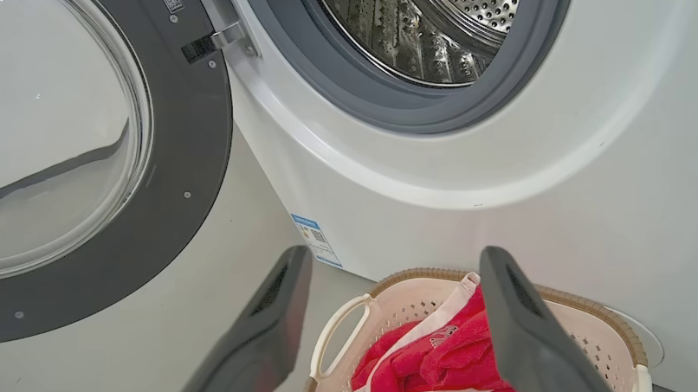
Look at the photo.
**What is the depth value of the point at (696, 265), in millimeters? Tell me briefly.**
The point at (696, 265) sits 285 millimetres from the camera.

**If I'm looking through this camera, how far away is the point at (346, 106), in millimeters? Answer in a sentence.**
The image puts the point at (346, 106) at a depth of 450 millimetres.

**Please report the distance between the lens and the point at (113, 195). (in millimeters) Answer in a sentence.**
Looking through the camera, the point at (113, 195) is about 457 millimetres away.

